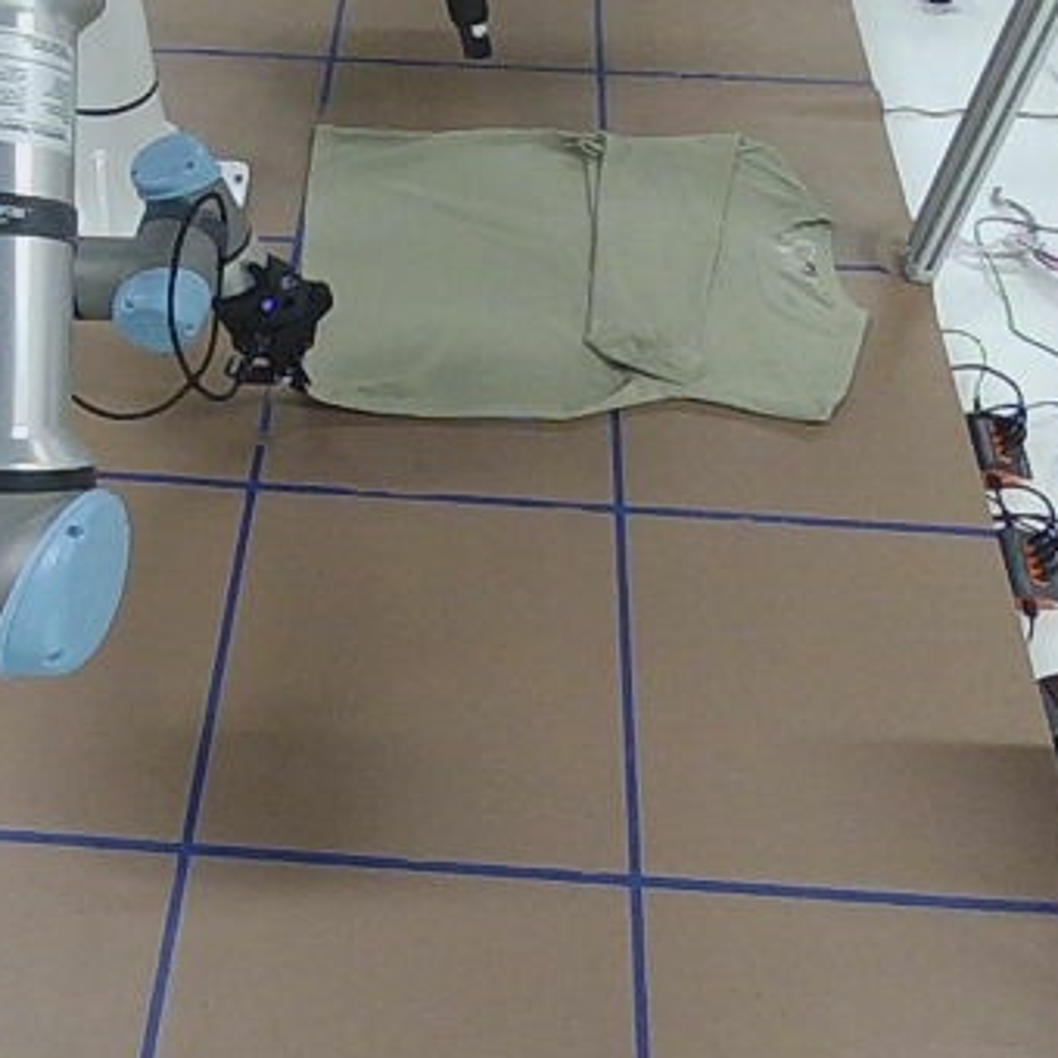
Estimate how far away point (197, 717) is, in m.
1.096
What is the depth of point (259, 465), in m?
1.276
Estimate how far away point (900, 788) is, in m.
1.058
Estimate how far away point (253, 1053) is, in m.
0.928
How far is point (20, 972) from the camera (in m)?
0.963
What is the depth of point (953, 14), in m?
1.972
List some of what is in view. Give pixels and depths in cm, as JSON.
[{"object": "orange black electronics board", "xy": [1000, 440], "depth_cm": 137.8}]
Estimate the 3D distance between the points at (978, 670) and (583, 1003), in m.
0.516
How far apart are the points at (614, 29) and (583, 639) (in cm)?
108.9
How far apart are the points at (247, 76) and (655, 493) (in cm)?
92.0
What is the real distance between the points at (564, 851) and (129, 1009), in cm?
39.3
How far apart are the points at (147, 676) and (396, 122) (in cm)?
90.9
